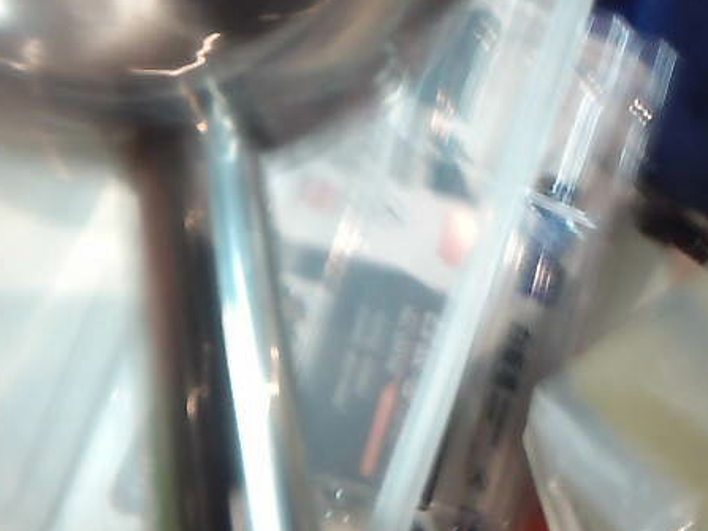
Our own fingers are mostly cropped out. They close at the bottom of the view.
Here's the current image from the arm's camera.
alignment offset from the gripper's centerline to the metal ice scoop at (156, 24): 3.9 centimeters left, 4.0 centimeters up.
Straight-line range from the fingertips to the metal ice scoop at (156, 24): 11.1 centimeters.
